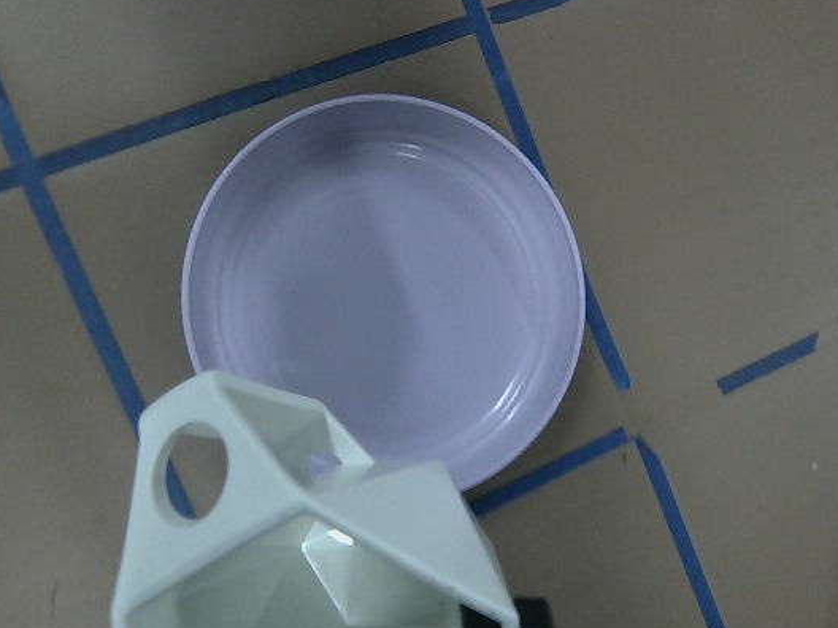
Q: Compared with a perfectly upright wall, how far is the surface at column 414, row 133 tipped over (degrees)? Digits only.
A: 51
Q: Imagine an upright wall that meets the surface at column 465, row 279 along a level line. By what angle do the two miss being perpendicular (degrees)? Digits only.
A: 1
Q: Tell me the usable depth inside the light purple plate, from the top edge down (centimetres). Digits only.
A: 2.1
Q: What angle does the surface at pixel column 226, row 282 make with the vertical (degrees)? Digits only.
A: 63
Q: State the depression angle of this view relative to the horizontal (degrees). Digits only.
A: 79
